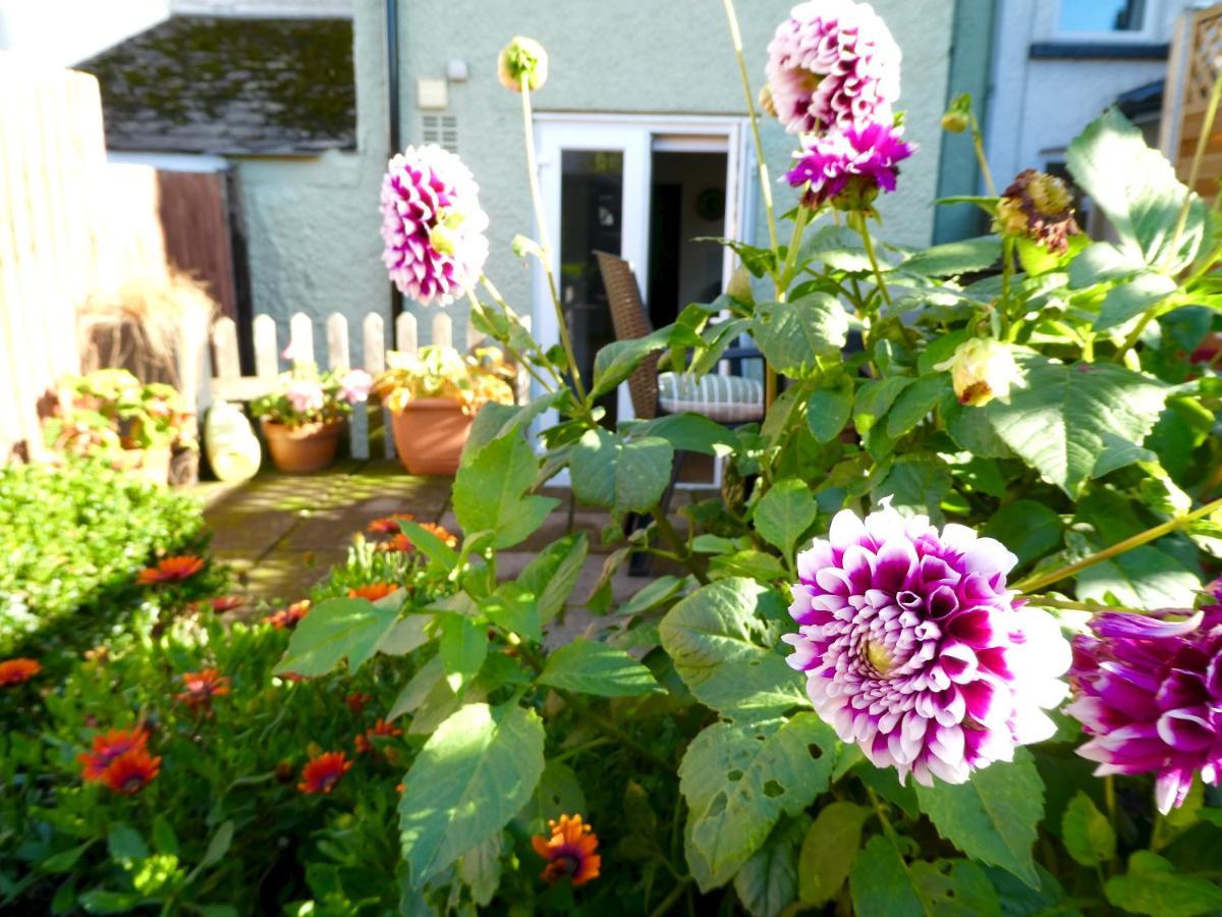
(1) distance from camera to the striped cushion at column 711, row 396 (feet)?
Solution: 16.1
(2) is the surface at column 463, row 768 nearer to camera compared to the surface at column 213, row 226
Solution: Yes.
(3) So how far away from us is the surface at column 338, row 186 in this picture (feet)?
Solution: 20.7
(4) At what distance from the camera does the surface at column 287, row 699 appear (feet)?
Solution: 8.7
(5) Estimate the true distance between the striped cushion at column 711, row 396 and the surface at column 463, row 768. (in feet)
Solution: 9.4
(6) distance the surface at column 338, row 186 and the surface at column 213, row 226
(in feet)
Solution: 2.1
